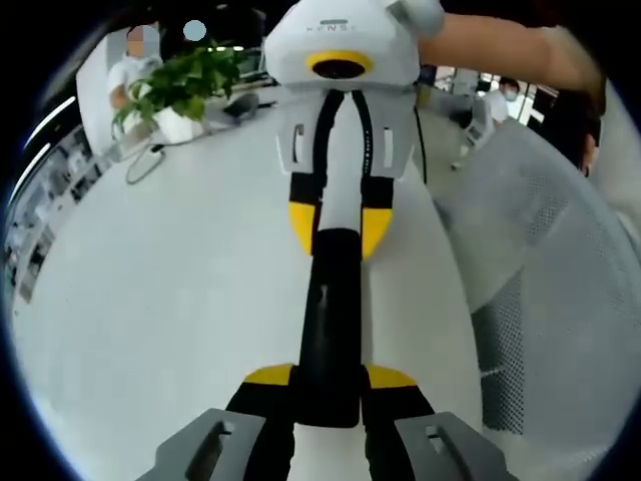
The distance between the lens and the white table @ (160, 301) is 6.3 inches.
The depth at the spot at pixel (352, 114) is 18.9 inches.
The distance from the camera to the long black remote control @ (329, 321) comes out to 5.0 inches.
